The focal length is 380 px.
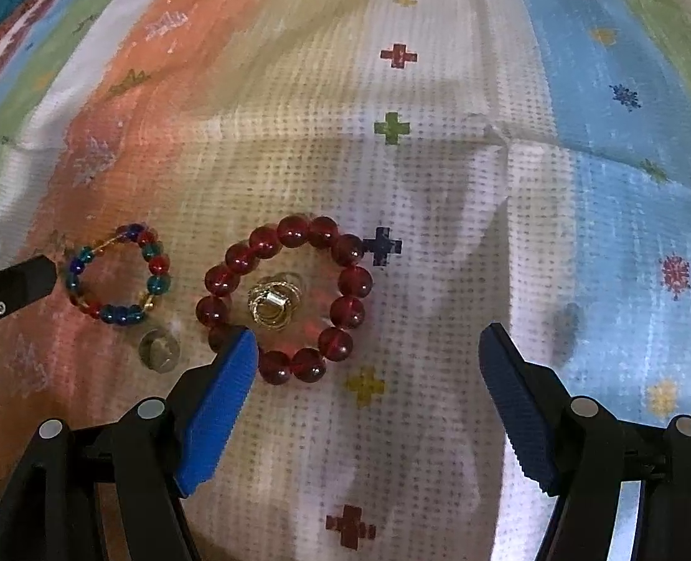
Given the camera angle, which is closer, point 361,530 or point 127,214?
point 361,530

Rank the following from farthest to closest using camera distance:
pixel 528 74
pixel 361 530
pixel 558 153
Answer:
pixel 528 74 > pixel 558 153 > pixel 361 530

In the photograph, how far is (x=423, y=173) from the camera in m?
0.160

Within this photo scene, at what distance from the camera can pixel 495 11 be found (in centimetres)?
19.0

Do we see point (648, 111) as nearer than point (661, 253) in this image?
No

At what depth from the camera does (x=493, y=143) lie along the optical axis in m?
0.158

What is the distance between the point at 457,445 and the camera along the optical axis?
0.418 feet

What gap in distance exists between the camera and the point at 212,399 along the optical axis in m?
0.088

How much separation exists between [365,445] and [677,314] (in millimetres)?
151

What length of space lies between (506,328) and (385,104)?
4.68 inches

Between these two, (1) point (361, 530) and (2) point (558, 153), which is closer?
(1) point (361, 530)

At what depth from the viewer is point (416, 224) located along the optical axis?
6.11 inches

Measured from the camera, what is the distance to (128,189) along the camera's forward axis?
7.38 inches

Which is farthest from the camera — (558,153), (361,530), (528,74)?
(528,74)

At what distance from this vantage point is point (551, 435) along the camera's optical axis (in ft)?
0.228

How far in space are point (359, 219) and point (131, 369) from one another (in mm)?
128

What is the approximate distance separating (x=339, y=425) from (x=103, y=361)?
0.120m

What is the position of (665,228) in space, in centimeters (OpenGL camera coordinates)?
(15.4, 2.1, -13.7)

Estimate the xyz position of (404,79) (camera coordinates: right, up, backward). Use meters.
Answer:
(0.030, 0.104, -0.177)

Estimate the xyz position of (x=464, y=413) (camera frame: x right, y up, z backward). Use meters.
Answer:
(0.043, -0.050, -0.131)

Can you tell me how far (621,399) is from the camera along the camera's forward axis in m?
0.124

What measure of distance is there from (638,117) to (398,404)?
20.4 cm

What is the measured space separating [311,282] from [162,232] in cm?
8.4
